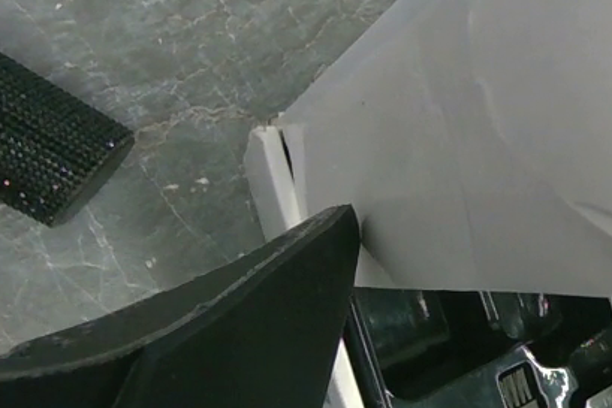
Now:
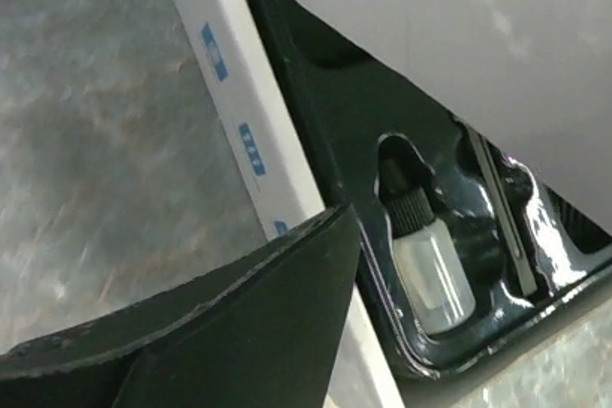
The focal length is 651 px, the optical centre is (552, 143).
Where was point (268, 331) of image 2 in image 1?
on the gripper
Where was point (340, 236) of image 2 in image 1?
on the gripper
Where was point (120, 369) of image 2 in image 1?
on the gripper
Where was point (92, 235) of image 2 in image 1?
out of view
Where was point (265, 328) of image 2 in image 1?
on the gripper
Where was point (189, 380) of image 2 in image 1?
on the gripper
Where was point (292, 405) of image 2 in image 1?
on the gripper
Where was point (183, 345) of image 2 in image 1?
on the gripper
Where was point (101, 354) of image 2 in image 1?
on the gripper
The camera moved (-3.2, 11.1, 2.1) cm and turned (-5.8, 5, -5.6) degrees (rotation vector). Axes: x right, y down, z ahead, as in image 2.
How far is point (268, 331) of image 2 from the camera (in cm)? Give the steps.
In image 1: it moves with the camera, so can't triangulate
Estimated depth ≈ 10.2 cm
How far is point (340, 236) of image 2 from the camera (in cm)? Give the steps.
In image 1: it moves with the camera, so can't triangulate
Estimated depth ≈ 13.7 cm
